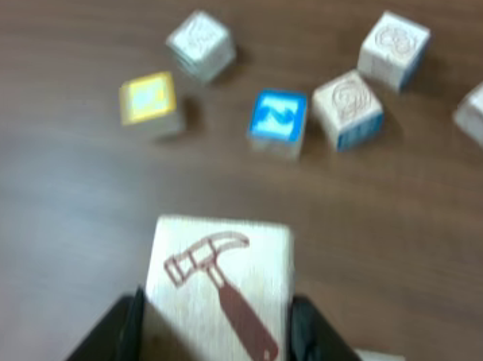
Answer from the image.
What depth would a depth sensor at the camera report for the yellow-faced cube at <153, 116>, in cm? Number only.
27.9
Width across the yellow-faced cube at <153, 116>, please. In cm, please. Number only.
3.7
